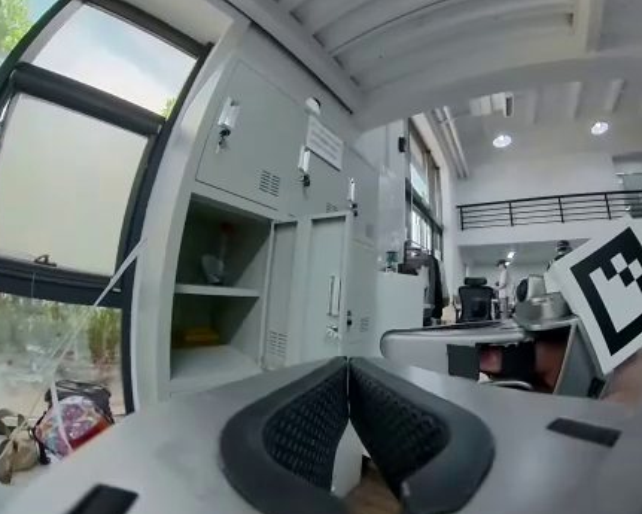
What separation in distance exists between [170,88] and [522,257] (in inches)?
280.16

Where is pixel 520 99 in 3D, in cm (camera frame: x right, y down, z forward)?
(415.4, -334.9, 305.2)

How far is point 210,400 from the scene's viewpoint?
0.225 ft

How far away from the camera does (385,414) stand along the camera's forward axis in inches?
3.02

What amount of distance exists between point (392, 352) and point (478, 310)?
3.513 m

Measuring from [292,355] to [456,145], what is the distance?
649.4cm

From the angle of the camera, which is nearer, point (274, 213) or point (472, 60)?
point (274, 213)

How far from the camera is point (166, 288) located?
0.429m

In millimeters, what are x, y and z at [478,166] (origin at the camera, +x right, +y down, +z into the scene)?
(4472, -2596, 5238)

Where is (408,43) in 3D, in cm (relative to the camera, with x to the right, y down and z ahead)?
(61.0, -156.6, 117.9)

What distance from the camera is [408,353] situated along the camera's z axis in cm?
13.6

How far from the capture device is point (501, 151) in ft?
15.328

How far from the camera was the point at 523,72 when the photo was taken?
2.895ft

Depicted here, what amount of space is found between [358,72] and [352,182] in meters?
1.355

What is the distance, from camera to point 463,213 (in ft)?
18.856

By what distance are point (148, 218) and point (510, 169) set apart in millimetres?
7295

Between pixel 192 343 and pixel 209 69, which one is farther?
pixel 209 69

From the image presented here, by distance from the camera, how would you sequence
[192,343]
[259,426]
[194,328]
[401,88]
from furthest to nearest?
[401,88] → [194,328] → [192,343] → [259,426]

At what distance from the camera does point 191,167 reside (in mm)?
466

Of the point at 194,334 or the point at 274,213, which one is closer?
the point at 274,213

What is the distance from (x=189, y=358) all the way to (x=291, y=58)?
72.65 inches

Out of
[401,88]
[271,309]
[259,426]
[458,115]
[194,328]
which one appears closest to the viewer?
[259,426]

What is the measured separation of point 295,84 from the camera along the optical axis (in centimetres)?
132.8
